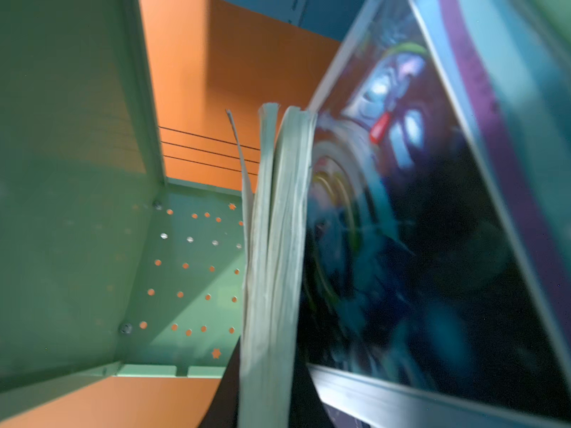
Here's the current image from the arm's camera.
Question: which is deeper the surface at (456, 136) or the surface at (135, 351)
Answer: the surface at (135, 351)

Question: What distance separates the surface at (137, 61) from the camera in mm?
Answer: 163 mm

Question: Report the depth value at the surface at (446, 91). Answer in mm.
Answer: 85 mm

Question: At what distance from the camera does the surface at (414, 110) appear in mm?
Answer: 99 mm

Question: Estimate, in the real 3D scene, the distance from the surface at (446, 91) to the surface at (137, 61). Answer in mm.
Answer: 191 mm

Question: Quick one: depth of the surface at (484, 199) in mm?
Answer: 71 mm

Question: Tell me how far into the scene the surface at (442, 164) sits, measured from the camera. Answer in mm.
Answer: 84 mm

